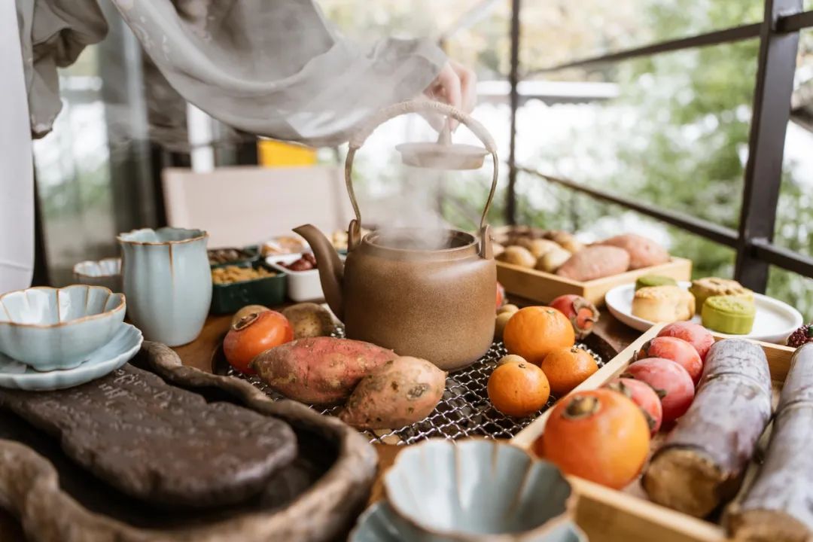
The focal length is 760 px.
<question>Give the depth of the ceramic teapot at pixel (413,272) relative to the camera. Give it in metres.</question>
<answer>0.618</answer>
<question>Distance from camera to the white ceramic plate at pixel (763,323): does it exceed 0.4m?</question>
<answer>Yes.</answer>
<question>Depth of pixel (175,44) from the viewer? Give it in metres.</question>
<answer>0.708</answer>
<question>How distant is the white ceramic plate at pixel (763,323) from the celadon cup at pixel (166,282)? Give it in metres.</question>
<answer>0.575</answer>
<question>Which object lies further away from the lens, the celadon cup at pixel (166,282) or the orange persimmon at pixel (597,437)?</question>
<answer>celadon cup</answer>
